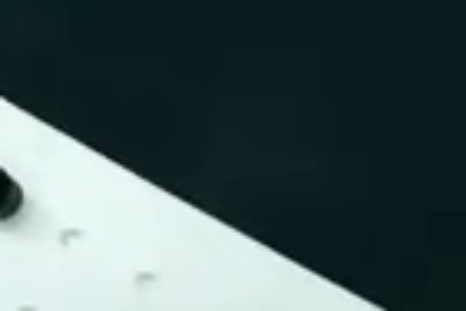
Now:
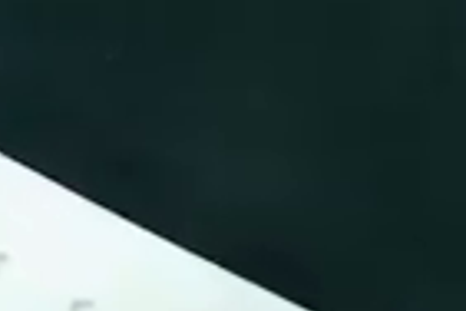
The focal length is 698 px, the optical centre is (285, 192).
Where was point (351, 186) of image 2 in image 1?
[386, 183]
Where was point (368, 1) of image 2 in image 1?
[403, 21]
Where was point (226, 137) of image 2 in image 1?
[277, 135]
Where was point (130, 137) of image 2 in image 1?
[192, 131]
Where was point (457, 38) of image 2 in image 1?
out of view
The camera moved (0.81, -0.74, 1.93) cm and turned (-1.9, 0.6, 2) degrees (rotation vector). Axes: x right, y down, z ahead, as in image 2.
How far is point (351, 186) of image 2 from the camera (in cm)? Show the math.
Same point in image 1: (386, 183)
Lens distortion: small
Corrected for the turn = (386, 183) rotated by (1.9, -0.6, -2) degrees = (378, 156)
Shift in y = 156 - 186 = -30 px
Pixels from centre = 156 - 192 = -36 px
Depth = (focal length * move down - pixels from centre * move ahead) / shift = (698 * (-0.74) - (-36) * 1.93) / (-30) = (-516.52 - (-69.48)) / (-30) = -447.04 / (-30) = 14.9 cm
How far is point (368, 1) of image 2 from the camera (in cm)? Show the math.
Same point in image 1: (403, 21)
Lens distortion: too large to triangulate
Depth: about 15.8 cm
